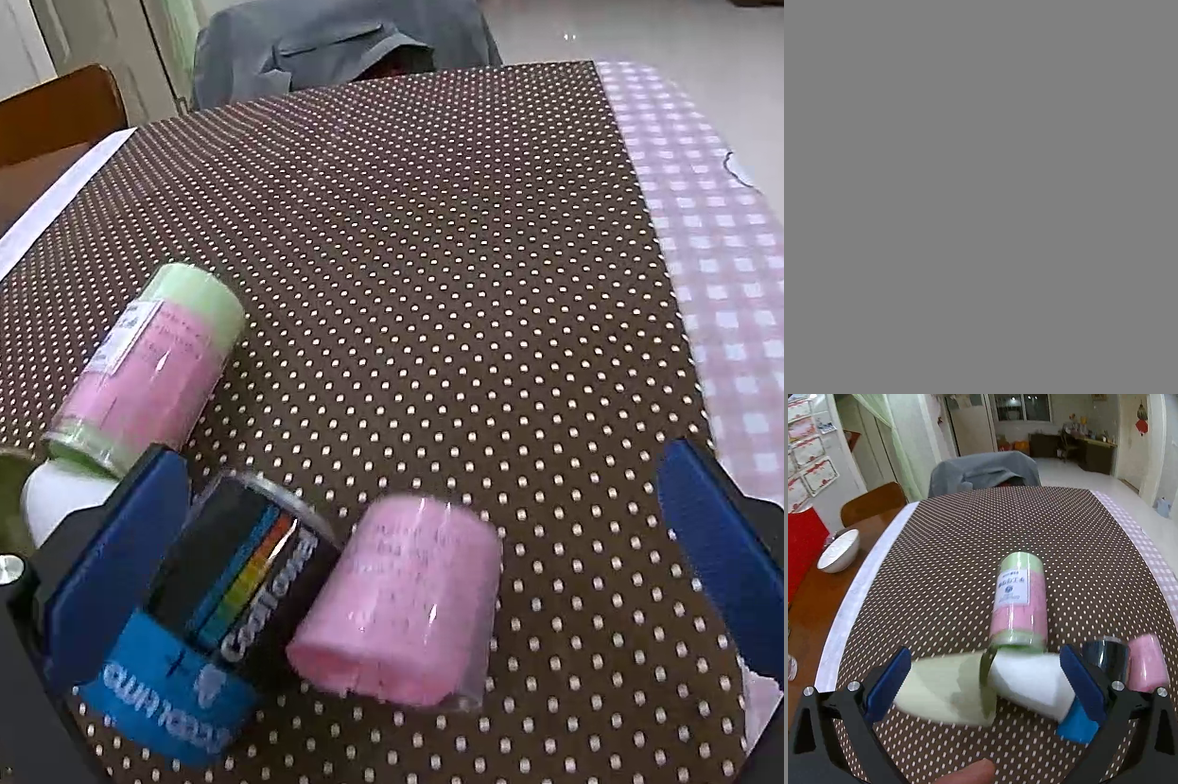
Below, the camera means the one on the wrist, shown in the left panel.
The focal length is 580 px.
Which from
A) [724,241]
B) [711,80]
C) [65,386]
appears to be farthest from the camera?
[711,80]

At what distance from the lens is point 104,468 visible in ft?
0.808

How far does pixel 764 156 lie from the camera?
1520 mm

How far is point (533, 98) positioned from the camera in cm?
50.0

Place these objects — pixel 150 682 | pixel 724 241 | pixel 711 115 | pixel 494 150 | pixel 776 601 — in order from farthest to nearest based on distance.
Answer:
pixel 711 115
pixel 494 150
pixel 724 241
pixel 150 682
pixel 776 601

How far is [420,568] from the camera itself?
0.185m

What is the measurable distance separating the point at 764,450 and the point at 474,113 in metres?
0.406

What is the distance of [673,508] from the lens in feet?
0.347

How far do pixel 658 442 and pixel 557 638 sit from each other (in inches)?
3.98

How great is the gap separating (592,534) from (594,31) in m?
3.097

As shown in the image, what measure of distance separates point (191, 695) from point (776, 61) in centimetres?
301.8

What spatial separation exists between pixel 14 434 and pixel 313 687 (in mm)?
275

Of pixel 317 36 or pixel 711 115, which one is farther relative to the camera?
pixel 711 115

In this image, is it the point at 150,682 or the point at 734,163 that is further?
the point at 734,163

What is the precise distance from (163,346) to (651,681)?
10.49 inches

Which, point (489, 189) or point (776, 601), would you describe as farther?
point (489, 189)

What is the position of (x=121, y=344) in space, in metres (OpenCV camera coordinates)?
(-0.137, -0.020, 0.275)

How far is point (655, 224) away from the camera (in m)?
0.342

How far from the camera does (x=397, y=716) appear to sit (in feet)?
0.670

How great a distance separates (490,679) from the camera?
0.674 feet

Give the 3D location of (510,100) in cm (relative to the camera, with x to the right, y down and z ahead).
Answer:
(11.4, -28.0, 50.6)

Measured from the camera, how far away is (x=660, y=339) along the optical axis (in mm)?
284

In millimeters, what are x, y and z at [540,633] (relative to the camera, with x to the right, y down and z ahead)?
(56, 97, 212)
